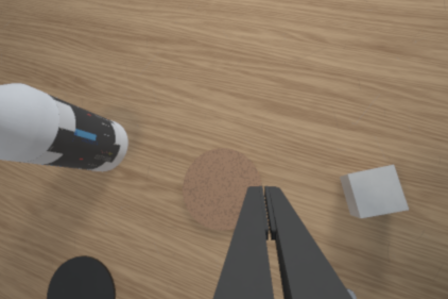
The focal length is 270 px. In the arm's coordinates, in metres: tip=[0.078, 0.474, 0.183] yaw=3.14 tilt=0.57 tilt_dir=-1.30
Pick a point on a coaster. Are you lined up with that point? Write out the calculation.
Coaster: pixel (219, 187)
Where the gripper would land: (278, 192)
Offset right in the image ≈ -0.066 m
Offset up in the image ≈ 0.004 m
Image right, in the arm's axes = (cos(yaw), sin(yaw)) = (cos(3.14), sin(3.14)) = (-1.000, 0.002)
Image up, in the arm's axes = (-sin(yaw), cos(yaw)) = (-0.002, -1.000)
Move = offset right * image right + offset up * image up = -0.066 * (-1.000, 0.002) + 0.004 * (-0.002, -1.000) = (0.066, -0.004) m
New position = tip + move = (0.078, 0.474) + (0.066, -0.004) = (0.144, 0.470) m
Distance to move = sqrt(0.066^2 + (-0.004)^2) = 0.066 m
Lined up (within 0.02 m)? 0.066 >= 0.02, so no
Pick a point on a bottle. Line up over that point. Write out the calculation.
Bottle: pixel (38, 129)
Where the gripper would land: (278, 192)
Offset right in the image ≈ -0.192 m
Offset up in the image ≈ 0.047 m
Image right, in the arm's axes = (cos(yaw), sin(yaw)) = (cos(3.14), sin(3.14)) = (-1.000, 0.002)
Image up, in the arm's axes = (-sin(yaw), cos(yaw)) = (-0.002, -1.000)
Move = offset right * image right + offset up * image up = -0.192 * (-1.000, 0.002) + 0.047 * (-0.002, -1.000) = (0.192, -0.047) m
New position = tip + move = (0.078, 0.474) + (0.192, -0.047) = (0.270, 0.427) m
Distance to move = sqrt(0.192^2 + (-0.047)^2) = 0.198 m
Already lined up (within 0.02 m)? 0.198 >= 0.02, so no
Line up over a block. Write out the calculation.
Block: pixel (374, 192)
Where the gripper would land: (278, 192)
Offset right in the image ≈ 0.087 m
Offset up in the image ≈ 0.002 m
Image right, in the arm's axes = (cos(yaw), sin(yaw)) = (cos(3.14), sin(3.14)) = (-1.000, 0.002)
Image up, in the arm's axes = (-sin(yaw), cos(yaw)) = (-0.002, -1.000)
Move = offset right * image right + offset up * image up = 0.087 * (-1.000, 0.002) + 0.002 * (-0.002, -1.000) = (-0.087, -0.002) m
New position = tip + move = (0.078, 0.474) + (-0.087, -0.002) = (-0.009, 0.472) m
Distance to move = sqrt((-0.087)^2 + (-0.002)^2) = 0.087 m
Already lined up (within 0.02 m)? 0.087 >= 0.02, so no
